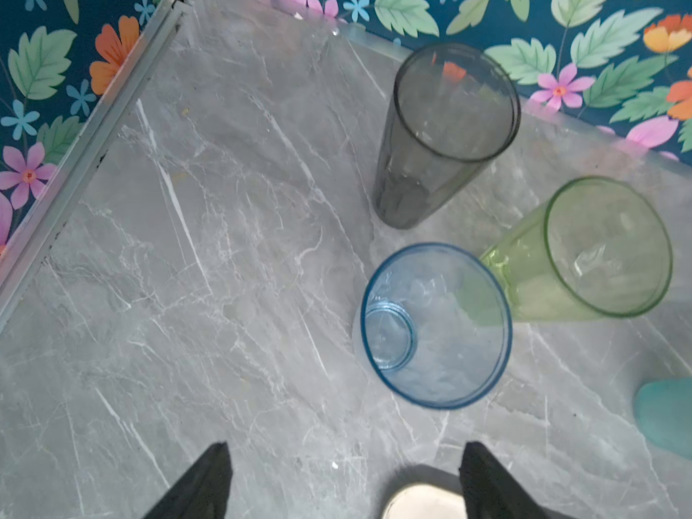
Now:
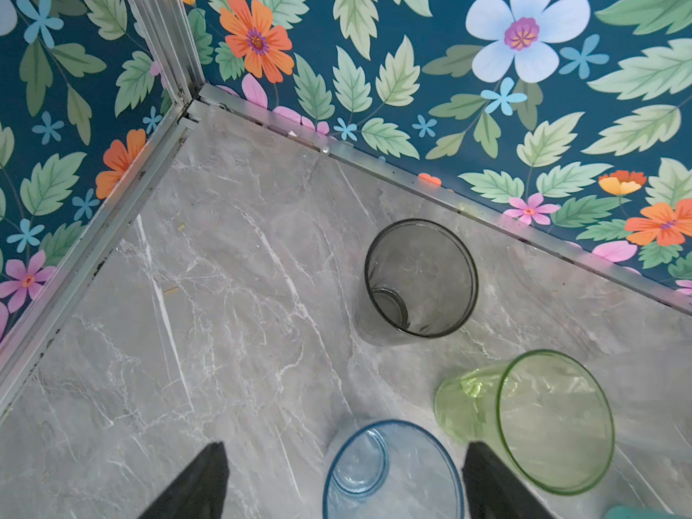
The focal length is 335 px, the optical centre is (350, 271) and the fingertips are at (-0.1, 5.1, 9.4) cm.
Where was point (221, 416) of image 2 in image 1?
[241, 298]
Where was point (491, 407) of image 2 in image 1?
[537, 236]
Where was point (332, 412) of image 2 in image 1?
[355, 294]
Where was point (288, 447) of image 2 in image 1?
[312, 328]
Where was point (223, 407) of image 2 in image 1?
[242, 290]
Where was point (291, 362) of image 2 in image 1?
[311, 246]
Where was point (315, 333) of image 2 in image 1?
[334, 218]
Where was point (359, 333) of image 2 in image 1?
[380, 215]
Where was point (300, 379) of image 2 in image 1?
[321, 263]
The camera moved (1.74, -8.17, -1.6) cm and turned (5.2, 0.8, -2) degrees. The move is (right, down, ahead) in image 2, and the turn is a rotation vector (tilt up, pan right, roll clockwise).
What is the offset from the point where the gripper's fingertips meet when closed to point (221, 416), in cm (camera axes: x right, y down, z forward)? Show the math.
Same point in image 1: (241, 298)
Lens distortion: small, but non-square pixels can throw off triangulation
Depth ≈ 32.0 cm
Right of the camera ≈ -12.2 cm
Down from the camera ≈ 12.9 cm
Offset = (right, down, depth) - fingertips = (-12.2, 12.9, 32.0) - (-0.1, 5.1, 9.4) = (-12.1, 7.8, 22.6) cm
Between the fingers? no
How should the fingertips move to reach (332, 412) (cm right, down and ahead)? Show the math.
Same point in image 1: (355, 294)
Lens distortion: small, but non-square pixels can throw off triangulation
Depth ≈ 33.4 cm
Right of the camera ≈ -1.8 cm
Down from the camera ≈ 13.2 cm
Offset = (right, down, depth) - fingertips = (-1.8, 13.2, 33.4) - (-0.1, 5.1, 9.4) = (-1.7, 8.1, 24.0) cm
Between the fingers? no
